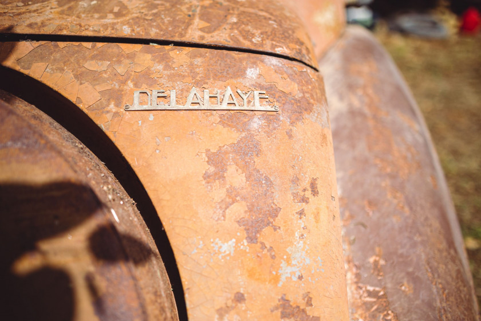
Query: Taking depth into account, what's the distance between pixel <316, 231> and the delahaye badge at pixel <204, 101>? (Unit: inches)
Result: 6.3
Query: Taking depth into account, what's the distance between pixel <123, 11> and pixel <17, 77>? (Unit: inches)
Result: 4.7
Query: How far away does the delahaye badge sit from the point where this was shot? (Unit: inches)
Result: 12.5
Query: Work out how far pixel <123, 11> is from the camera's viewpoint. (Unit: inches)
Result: 13.5
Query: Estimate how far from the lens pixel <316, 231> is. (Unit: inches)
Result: 12.4
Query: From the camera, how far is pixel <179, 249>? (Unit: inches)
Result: 11.4
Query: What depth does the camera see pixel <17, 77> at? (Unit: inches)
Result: 12.5
